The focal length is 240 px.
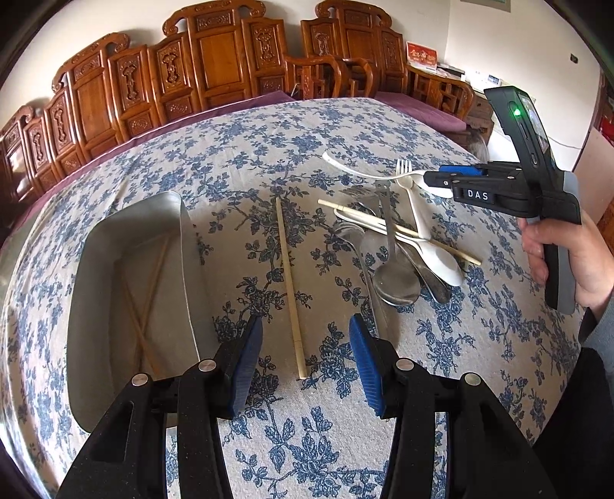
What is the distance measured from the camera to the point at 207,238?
232 mm

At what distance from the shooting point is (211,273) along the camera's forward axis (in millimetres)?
206

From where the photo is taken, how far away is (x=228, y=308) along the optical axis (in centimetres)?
18.5

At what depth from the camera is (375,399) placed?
7.0 centimetres

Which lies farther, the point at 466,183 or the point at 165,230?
the point at 165,230

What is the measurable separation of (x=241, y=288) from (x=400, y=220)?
7.20 inches

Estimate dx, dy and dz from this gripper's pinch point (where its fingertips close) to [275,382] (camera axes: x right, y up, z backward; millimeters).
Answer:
(-22, -50, -19)

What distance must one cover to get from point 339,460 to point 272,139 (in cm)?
44.0

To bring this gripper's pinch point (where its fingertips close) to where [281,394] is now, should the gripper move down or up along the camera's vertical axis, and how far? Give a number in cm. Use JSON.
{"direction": "down", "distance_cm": 5.7}

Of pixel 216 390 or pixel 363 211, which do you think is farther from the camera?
pixel 363 211

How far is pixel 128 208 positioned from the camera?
0.19m

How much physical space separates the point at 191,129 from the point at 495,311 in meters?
0.65

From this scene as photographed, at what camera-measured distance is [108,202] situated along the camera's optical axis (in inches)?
11.43

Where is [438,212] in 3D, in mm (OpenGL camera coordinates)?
(166, 61, -259)

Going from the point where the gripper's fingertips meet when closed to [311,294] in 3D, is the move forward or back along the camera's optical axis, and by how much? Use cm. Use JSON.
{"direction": "forward", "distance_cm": 6.2}

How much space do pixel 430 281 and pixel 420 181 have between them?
169 mm

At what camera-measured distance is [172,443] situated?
0.370ft

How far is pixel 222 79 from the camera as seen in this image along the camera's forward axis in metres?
0.85

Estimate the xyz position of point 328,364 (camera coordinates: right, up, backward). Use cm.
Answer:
(1.6, -7.4, -15.8)

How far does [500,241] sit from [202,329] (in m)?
0.34

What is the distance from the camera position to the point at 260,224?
0.24 m

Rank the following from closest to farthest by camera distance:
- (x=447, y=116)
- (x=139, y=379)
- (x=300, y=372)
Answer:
(x=139, y=379), (x=300, y=372), (x=447, y=116)

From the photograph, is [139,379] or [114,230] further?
[114,230]

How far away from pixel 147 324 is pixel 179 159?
12.18 inches

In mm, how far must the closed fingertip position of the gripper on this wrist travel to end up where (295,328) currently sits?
46

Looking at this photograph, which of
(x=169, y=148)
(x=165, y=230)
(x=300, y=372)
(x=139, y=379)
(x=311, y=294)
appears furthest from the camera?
(x=169, y=148)

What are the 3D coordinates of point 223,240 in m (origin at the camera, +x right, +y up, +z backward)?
(-0.085, 0.021, -0.230)
